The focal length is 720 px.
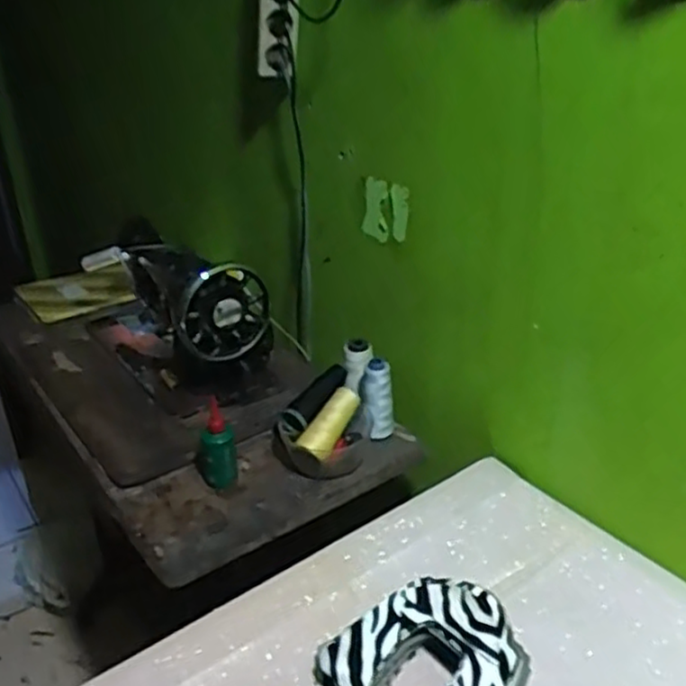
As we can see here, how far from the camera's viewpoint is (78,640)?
5.239ft

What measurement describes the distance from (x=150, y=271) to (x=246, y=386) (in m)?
0.287

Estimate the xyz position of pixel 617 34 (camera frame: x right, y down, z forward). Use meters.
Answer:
(0.234, -0.264, 0.615)

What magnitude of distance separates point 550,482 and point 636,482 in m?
0.116

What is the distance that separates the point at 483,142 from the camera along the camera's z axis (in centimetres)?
82.3

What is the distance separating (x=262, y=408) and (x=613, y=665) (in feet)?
1.847

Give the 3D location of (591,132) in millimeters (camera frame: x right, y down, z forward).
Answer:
(235, -198, 677)

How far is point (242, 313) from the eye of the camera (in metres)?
0.999

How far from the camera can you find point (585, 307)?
29.23 inches

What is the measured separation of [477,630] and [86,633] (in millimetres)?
1248

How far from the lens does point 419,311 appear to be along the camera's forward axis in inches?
42.15

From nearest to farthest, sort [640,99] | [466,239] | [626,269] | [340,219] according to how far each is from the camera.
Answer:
[640,99]
[626,269]
[466,239]
[340,219]

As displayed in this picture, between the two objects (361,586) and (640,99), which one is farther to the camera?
(361,586)

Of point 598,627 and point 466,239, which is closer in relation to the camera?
point 598,627

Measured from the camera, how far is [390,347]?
1.132 m

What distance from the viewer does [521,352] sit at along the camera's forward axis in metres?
0.819

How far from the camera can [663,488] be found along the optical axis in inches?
29.33

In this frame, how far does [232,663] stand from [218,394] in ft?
1.483

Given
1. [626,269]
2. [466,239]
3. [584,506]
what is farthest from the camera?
[466,239]

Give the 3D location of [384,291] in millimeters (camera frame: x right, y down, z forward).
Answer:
(66, -81, 1128)

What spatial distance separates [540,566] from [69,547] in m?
1.435

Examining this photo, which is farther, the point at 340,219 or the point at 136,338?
the point at 136,338

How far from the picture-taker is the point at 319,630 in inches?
27.90
